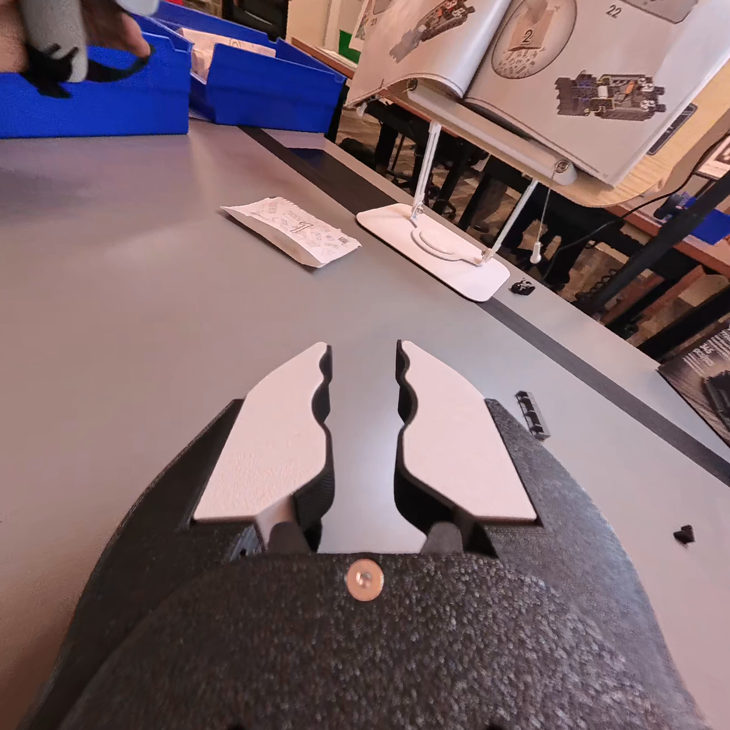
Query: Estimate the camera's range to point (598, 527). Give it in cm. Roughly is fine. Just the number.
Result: 6
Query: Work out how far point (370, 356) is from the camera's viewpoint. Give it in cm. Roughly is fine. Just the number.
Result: 28
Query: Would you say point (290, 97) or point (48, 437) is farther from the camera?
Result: point (290, 97)
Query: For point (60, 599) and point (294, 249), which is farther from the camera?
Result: point (294, 249)
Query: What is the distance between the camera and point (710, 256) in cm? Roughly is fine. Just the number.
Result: 108
